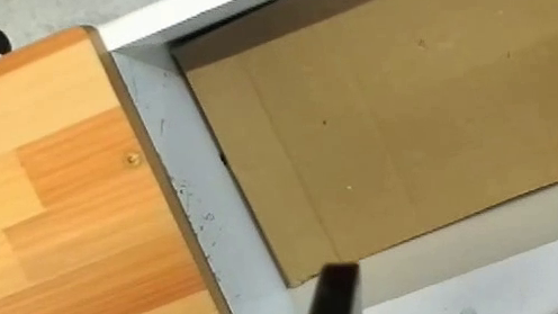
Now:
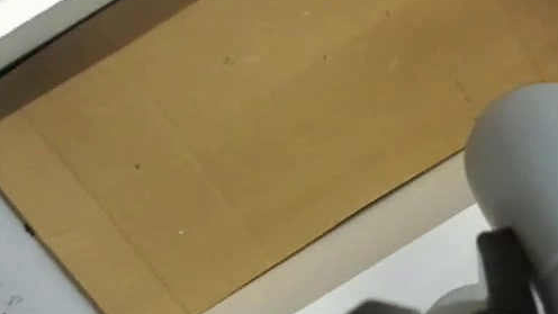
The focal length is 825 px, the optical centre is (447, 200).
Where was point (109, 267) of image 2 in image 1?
[281, 205]
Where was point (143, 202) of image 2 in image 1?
[322, 154]
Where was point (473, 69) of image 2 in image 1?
out of view
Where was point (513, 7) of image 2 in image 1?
out of view
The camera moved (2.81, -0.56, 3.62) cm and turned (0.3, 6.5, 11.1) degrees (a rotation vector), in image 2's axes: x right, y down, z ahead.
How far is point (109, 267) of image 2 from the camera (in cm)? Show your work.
Match in image 1: (281, 205)
Lens distortion: small
With the camera's turn undone = (281, 205) rotated by (-0.3, -6.5, -11.1) degrees = (186, 252)
Shift in x = 186 - 109 = 77 px
Pixels from centre = 186 - 447 = -261 px
Depth = (focal length × move right - pixels from centre × move ahead) / shift = (825 × 2.81 - (-261) × 3.62) / 77 = (2318.25 - (-944.82)) / 77 = 3263.07 / 77 = 42.4 cm
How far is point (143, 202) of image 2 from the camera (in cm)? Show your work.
Match in image 1: (322, 154)
Lens distortion: small
With the camera's turn undone = (322, 154) rotated by (-0.3, -6.5, -11.1) degrees = (218, 192)
Shift in x = 218 - 143 = 75 px
Pixels from centre = 218 - 447 = -229 px
Depth = (focal length × move right - pixels from centre × move ahead) / shift = (825 × 2.81 - (-229) × 3.62) / 75 = (2318.25 - (-828.98)) / 75 = 3147.23 / 75 = 42.0 cm
